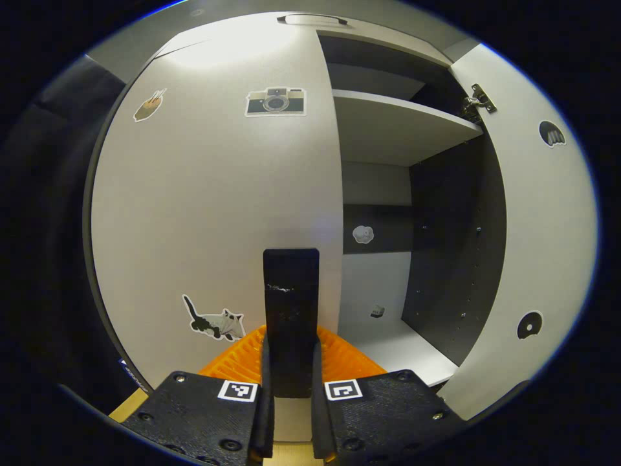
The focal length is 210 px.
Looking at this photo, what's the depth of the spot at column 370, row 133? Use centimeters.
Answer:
30 cm
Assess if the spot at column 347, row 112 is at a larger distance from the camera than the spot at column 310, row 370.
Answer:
yep
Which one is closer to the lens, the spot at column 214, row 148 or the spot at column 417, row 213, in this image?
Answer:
the spot at column 214, row 148
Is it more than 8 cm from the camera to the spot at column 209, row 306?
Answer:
yep
